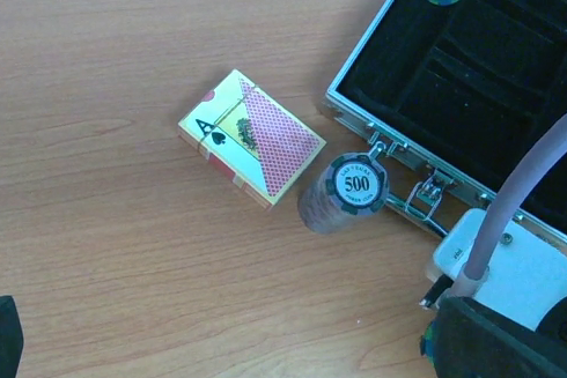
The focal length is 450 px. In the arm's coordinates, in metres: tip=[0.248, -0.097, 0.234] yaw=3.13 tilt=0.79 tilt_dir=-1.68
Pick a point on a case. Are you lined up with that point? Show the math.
Case: at (468, 64)
Where the gripper would land, going straight down: (194, 327)
Offset right in the picture ≈ 0.224 m
Offset up in the picture ≈ 0.207 m
Picture right, in the arm's axes = (cos(yaw), sin(yaw)) = (cos(3.13), sin(3.13)) = (-1.000, 0.012)
Picture up, in the arm's axes = (-sin(yaw), cos(yaw)) = (-0.012, -1.000)
Move = offset right × picture right + offset up × picture up = 0.224 × (-1.000, 0.012) + 0.207 × (-0.012, -1.000) = (-0.226, -0.204) m
Goal = tip + move = (0.248, -0.097) + (-0.226, -0.204) = (0.022, -0.301) m
Distance to move = √((-0.226)² + (-0.204)²) = 0.304 m
Lined up (within 0.02 m)? 0.304 ≥ 0.02, so no
